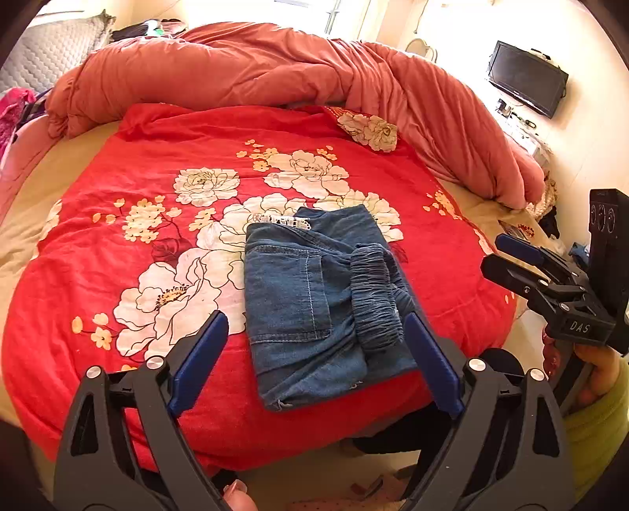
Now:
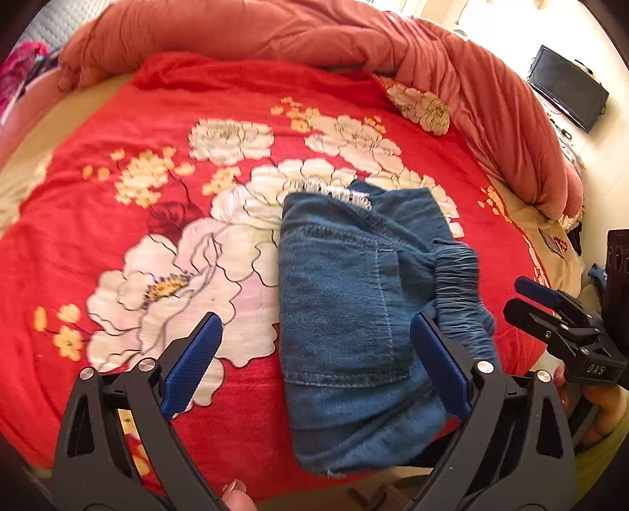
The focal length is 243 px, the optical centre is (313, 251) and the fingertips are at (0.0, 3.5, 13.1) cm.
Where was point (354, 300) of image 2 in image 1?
[288, 288]
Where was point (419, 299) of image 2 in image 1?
[340, 286]
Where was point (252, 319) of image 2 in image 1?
[229, 310]
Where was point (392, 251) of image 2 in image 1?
[318, 256]
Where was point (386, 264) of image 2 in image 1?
[312, 265]
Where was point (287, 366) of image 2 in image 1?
[250, 334]
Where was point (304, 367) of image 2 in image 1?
[259, 331]
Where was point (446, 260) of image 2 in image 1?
[357, 257]
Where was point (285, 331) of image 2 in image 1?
[248, 312]
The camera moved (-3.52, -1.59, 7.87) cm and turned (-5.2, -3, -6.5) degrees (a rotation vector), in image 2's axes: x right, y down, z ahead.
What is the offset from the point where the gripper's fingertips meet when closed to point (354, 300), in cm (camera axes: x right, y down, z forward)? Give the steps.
Same point in image 1: (288, 288)
Lens distortion: small
With the camera's turn undone = (288, 288) rotated by (5.2, 3, 6.5) degrees = (298, 263)
Parallax in x = 298 - 354 = -56 px
Pixels from centre = 298 - 313 = -15 px
Depth = (focal length × move right - pixels from centre × move ahead) / parallax = (243 × (-3.52) - (-15) × 7.87) / (-56) = (-855.36 - (-118.05)) / (-56) = -737.31 / (-56) = 13.2 cm
Right of the camera = (x - centre x) × depth / focal length = (354 - 313) × 13.2 / 243 = 2.2 cm
Down from the camera = (y - centre y) × depth / focal length = (300 - 251) × 13.2 / 243 = 2.7 cm
Offset = (right, down, depth) - fingertips = (2.2, 2.7, 13.2) - (0.0, 3.5, 13.1) = (2.2, -0.8, 0.1) cm
Would closing now pinch that exact spot? maybe
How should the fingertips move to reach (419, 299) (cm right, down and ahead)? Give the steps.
Same point in image 1: (340, 286)
Lens distortion: too large to triangulate
Depth by eye ≈ 14.0 cm
Right of the camera ≈ 6.6 cm
Down from the camera ≈ 3.0 cm
Offset = (right, down, depth) - fingertips = (6.6, 3.0, 14.0) - (0.0, 3.5, 13.1) = (6.6, -0.5, 0.9) cm
Would closing now pinch that exact spot? no
